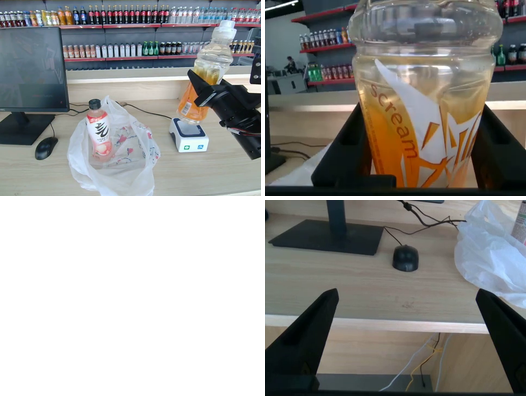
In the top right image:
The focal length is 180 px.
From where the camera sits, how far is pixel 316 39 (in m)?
1.91

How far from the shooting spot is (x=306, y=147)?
57.9 cm

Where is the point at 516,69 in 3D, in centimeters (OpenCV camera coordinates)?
(112.4, -26.5, 157.8)

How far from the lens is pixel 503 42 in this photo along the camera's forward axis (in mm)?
1612

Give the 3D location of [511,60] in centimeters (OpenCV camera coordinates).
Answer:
(102.1, -33.1, 149.0)

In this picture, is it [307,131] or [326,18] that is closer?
[307,131]

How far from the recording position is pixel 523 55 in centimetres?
143.6

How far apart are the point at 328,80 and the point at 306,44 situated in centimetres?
43.0

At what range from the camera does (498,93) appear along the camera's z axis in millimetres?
324

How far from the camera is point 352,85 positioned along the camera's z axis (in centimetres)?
213.4

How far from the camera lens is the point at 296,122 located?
639 millimetres

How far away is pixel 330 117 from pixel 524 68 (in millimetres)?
1595

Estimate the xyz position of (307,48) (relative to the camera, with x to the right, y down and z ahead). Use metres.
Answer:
(-0.923, -0.521, 1.944)

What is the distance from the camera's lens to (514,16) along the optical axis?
4.577 ft

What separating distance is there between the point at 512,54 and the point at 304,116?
64.56 inches

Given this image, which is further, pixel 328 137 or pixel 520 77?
pixel 520 77

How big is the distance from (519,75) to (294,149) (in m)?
1.83

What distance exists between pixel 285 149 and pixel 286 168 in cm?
11.0

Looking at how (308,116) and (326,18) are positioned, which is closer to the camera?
(308,116)

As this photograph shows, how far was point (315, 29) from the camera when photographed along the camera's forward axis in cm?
217.0

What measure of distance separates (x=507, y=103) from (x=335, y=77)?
1.93 meters
